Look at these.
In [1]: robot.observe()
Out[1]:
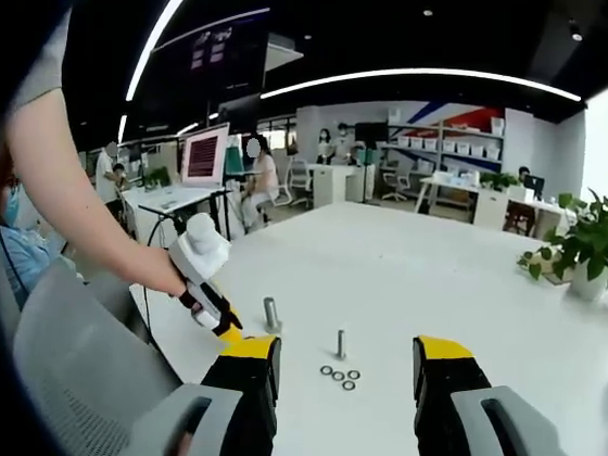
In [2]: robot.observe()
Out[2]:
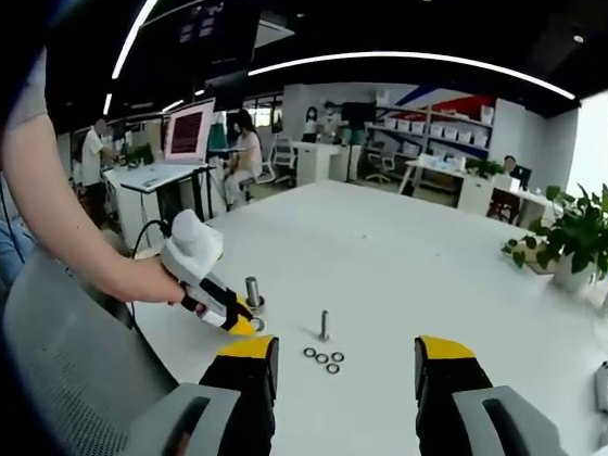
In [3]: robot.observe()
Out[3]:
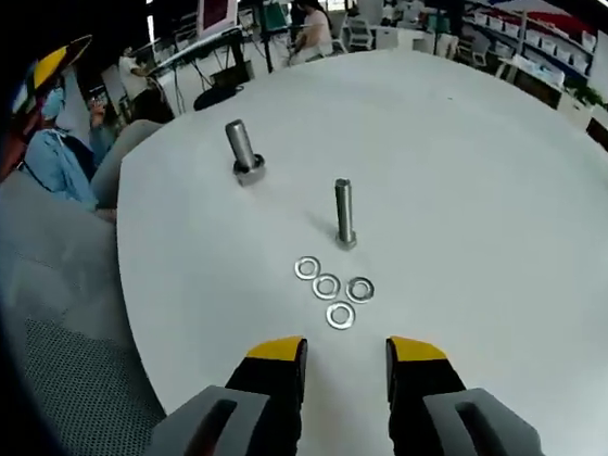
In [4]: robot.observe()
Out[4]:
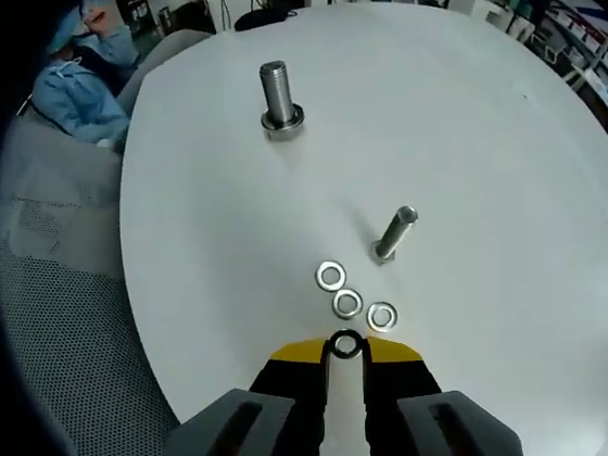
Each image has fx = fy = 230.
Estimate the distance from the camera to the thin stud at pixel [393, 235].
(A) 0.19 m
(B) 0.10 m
B

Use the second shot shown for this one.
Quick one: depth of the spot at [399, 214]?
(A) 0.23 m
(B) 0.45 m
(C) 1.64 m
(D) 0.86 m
D

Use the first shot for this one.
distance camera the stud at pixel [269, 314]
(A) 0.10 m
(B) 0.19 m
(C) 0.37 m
C

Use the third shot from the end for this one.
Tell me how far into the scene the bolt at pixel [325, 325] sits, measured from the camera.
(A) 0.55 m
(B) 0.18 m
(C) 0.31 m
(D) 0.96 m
C

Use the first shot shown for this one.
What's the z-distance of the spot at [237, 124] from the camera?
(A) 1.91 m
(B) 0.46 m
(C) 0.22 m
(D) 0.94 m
A

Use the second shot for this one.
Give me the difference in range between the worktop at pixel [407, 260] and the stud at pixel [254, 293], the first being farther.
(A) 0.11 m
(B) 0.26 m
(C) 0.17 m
C

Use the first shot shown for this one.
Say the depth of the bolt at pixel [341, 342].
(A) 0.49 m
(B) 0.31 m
B

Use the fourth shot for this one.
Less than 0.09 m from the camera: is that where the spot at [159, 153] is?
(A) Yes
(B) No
B

